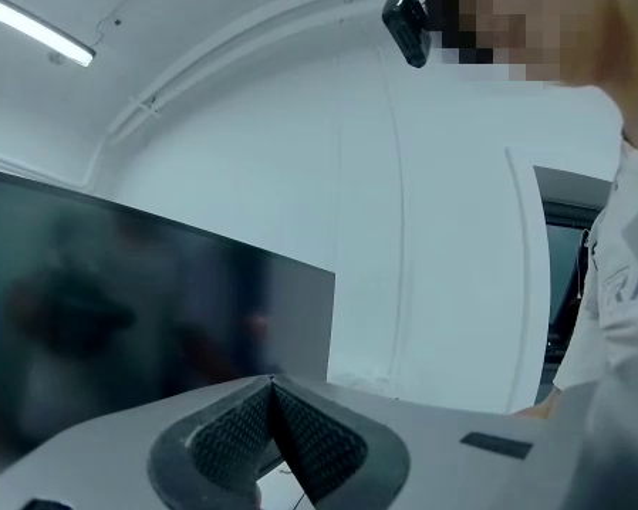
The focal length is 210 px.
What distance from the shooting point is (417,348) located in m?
0.827

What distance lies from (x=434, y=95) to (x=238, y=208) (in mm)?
1336

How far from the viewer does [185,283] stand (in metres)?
0.176

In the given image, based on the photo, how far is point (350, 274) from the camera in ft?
3.230

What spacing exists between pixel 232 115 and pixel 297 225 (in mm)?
1238

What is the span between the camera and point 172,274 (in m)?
0.165

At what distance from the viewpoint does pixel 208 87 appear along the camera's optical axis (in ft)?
5.963

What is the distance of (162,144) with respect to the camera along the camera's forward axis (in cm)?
189.1

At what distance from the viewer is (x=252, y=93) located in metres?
1.517

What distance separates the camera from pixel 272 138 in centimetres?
132.0

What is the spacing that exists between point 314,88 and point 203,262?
159.7cm

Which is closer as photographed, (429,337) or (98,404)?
(98,404)

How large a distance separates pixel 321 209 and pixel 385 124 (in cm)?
58.9

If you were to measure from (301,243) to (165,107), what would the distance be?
266.2 cm

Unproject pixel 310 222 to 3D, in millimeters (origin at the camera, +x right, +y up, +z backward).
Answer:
(-42, 169, -1105)

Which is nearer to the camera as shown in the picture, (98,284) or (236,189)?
(98,284)

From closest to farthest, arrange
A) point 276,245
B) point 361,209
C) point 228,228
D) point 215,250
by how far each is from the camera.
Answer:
point 215,250, point 361,209, point 276,245, point 228,228

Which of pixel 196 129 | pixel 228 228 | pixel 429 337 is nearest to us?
pixel 429 337

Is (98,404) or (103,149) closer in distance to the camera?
(98,404)

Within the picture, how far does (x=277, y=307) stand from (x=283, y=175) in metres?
1.087

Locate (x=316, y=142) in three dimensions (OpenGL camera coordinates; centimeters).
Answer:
(0.1, 65.6, -119.8)

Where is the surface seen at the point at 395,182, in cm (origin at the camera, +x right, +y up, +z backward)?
(36.8, 34.1, -100.4)

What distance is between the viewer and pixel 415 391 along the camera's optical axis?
2.570 feet
